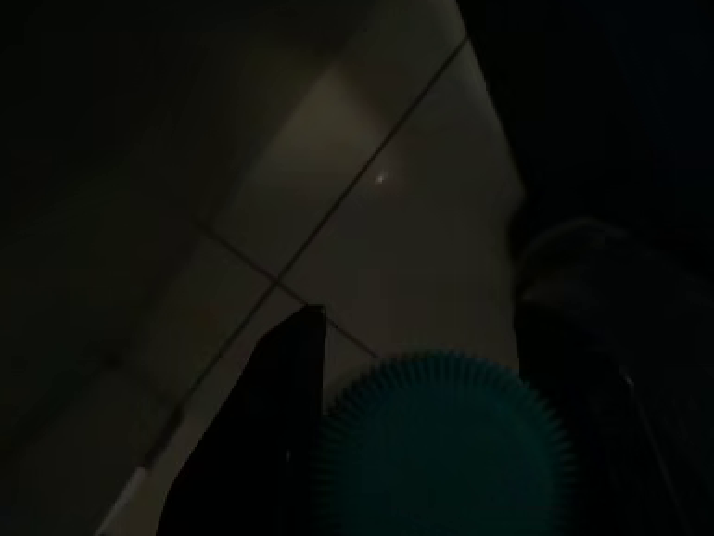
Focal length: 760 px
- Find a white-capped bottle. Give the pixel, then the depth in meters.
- I don't see any white-capped bottle in this image.
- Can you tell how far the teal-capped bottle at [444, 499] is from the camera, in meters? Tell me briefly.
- I'd estimate 0.078m.
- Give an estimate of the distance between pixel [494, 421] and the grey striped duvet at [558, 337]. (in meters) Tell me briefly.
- I can't spot any grey striped duvet.
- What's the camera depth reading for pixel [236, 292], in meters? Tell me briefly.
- The camera is 0.660m from pixel [236, 292].
